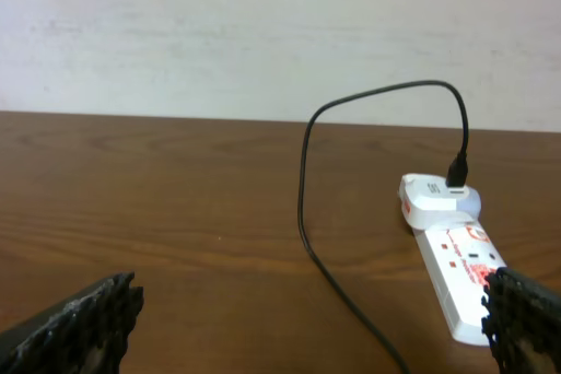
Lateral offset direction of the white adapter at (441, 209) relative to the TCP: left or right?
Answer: Horizontally, the white adapter at (441, 209) is offset from the gripper to the right.
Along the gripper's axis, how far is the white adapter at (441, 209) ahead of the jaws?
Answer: Along the gripper's pointing direction, the white adapter at (441, 209) lies ahead of the fingertips by 8.4in.
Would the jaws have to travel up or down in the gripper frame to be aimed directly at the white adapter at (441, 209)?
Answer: For pointing at the white adapter at (441, 209), the required vertical shift in the gripper's frame is down.
